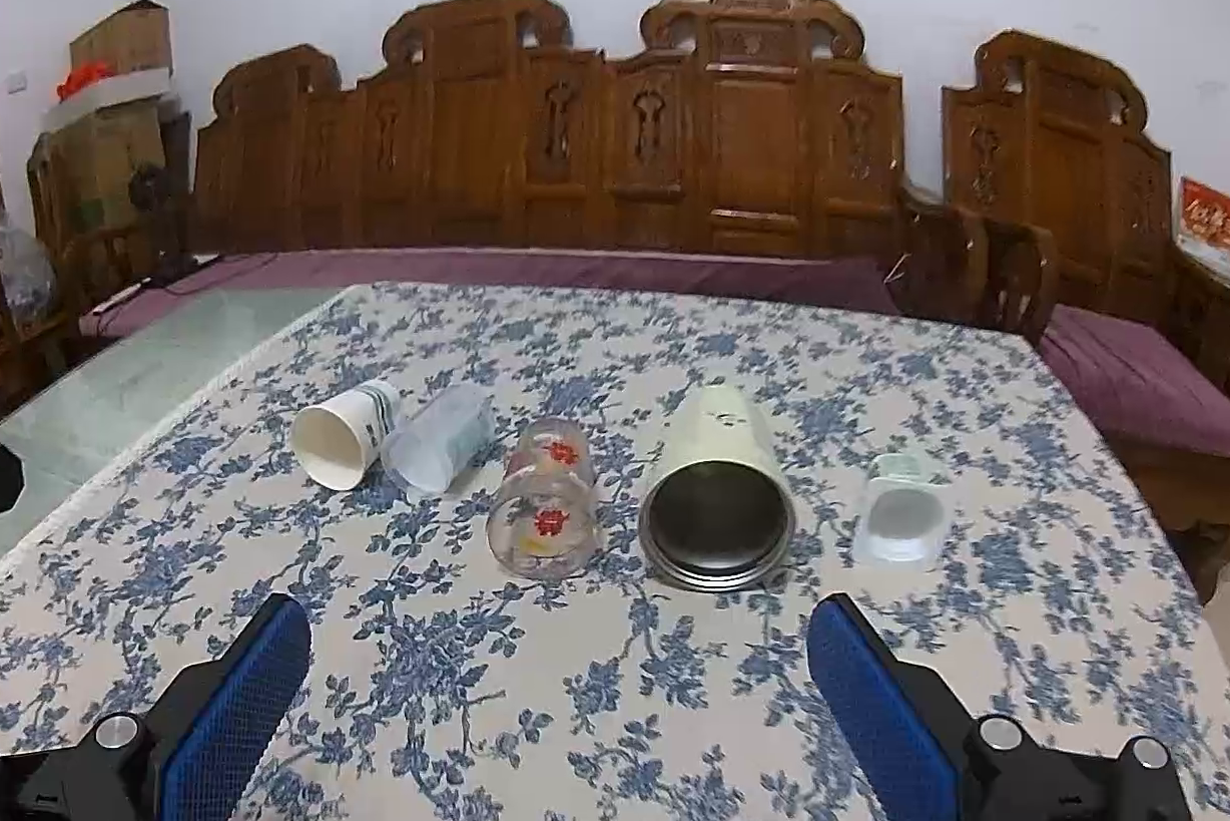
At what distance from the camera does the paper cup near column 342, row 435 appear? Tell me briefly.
Roughly 44.8 cm from the viewpoint.
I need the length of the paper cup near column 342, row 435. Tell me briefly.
close to 9.6 cm
